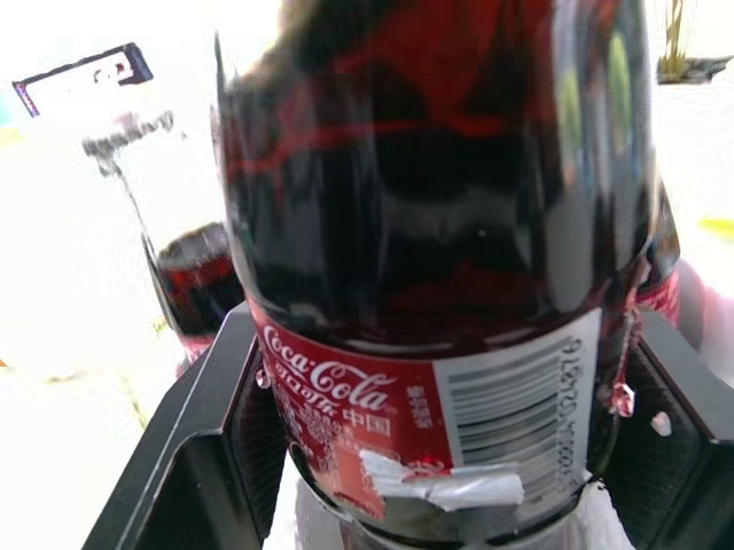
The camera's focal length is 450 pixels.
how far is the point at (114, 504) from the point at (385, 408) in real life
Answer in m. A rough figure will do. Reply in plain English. About 0.03 m.
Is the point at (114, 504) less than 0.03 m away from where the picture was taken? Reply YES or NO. NO.
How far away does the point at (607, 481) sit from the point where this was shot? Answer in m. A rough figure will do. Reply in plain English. 0.07 m.
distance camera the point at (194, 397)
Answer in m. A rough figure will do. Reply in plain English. Close to 0.06 m.
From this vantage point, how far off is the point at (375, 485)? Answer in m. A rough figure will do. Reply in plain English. About 0.06 m from the camera.
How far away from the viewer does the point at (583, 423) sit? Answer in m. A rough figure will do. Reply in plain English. I'd estimate 0.06 m.
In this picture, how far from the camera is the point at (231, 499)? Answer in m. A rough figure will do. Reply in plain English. About 0.06 m.
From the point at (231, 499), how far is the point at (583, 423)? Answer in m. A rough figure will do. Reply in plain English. About 0.05 m, straight-line.
